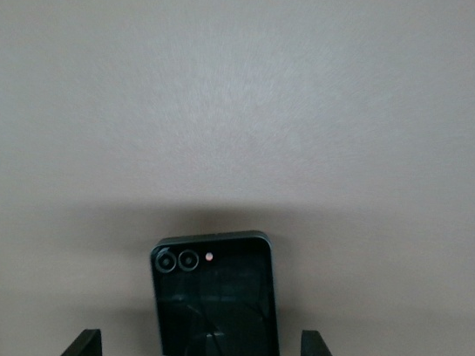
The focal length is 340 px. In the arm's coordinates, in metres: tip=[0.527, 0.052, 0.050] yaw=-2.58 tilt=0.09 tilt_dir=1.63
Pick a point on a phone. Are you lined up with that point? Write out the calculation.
Phone: pixel (213, 284)
Spot straight below the gripper: (207, 312)
Error right in the picture ≈ 0.004 m
Error up in the picture ≈ 0.016 m
Picture right, in the arm's axes = (cos(yaw), sin(yaw)) = (cos(-2.58), sin(-2.58)) = (-0.846, -0.533)
Picture up, in the arm's axes = (-sin(yaw), cos(yaw)) = (0.533, -0.846)
Move = error right × picture right + error up × picture up = 0.004 × (-0.846, -0.533) + 0.016 × (0.533, -0.846) = (0.005, -0.016) m
Target = tip + move = (0.527, 0.052) + (0.005, -0.016) = (0.532, 0.036) m
Length of the move = √(0.005² + (-0.016)²) = 0.017 m
Lined up (within 0.02 m)? 0.017 < 0.02, so yes
